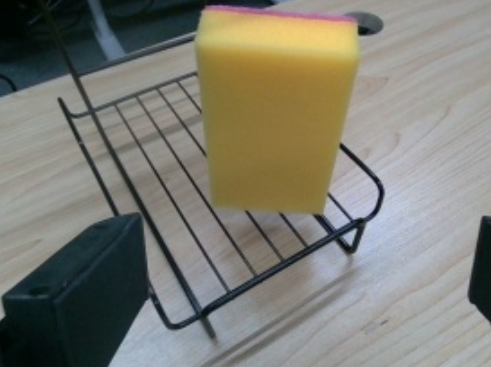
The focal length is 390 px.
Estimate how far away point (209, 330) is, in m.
0.233
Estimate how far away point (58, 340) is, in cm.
6.3
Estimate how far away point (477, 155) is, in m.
0.318
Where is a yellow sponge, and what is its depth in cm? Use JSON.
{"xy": [276, 58], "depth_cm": 16.0}
